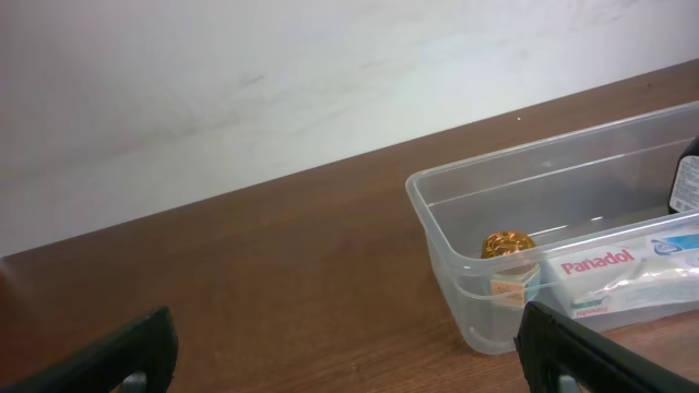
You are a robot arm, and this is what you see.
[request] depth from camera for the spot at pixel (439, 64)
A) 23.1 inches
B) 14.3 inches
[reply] A
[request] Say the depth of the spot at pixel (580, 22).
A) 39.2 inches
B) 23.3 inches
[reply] B
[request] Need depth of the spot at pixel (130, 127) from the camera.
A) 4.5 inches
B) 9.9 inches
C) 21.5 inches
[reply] C
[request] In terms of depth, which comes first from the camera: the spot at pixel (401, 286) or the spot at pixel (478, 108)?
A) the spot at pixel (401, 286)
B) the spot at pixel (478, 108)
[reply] A
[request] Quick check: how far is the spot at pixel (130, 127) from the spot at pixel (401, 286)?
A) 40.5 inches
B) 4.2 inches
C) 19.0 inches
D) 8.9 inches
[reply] C
